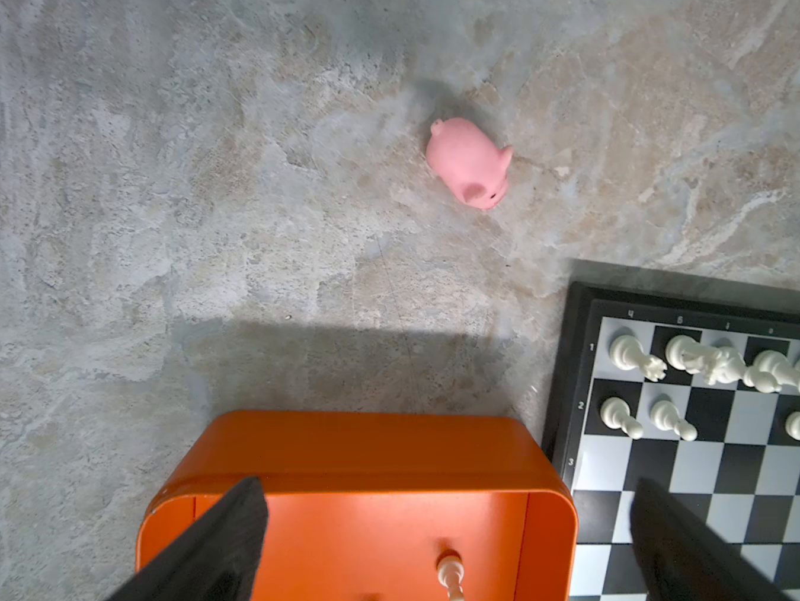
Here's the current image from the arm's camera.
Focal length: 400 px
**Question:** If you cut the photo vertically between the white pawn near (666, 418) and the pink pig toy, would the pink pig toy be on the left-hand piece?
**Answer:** Yes.

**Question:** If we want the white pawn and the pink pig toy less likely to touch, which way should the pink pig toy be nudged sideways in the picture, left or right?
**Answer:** Left.

